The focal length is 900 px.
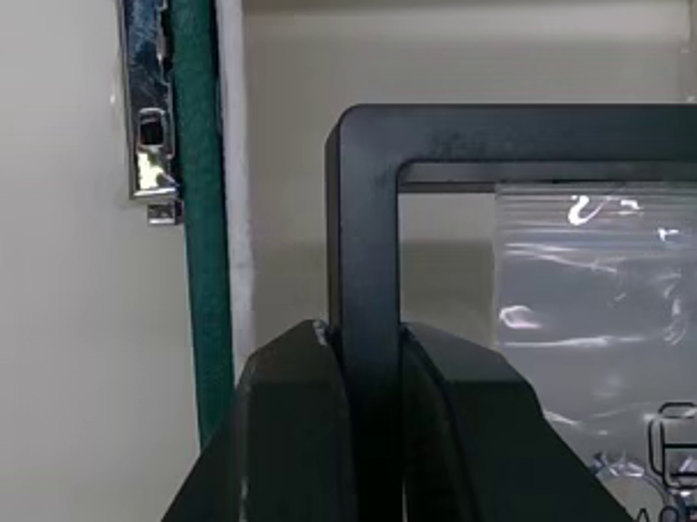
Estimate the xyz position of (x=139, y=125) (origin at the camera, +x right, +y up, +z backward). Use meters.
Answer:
(-0.023, 0.015, -0.096)

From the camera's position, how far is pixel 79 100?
5.89 inches

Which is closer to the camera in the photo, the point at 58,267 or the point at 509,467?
the point at 509,467

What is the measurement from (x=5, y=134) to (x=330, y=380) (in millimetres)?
92

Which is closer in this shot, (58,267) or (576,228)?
(576,228)

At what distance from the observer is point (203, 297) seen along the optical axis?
9.5cm

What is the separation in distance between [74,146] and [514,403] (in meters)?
0.099

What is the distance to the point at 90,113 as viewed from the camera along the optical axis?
0.492ft

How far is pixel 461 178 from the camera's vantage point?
0.335 feet

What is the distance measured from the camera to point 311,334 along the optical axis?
0.323ft

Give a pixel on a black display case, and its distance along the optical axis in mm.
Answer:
[661, 412], 105 mm

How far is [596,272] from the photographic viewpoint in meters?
0.106

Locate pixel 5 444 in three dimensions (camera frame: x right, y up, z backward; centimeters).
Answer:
(-6.0, -3.2, -15.2)

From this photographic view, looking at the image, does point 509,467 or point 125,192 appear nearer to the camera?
point 509,467

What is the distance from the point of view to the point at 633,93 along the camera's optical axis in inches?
5.78

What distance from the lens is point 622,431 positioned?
0.105 m

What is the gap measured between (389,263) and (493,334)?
0.019 m

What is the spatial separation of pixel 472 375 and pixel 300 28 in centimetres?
7.7
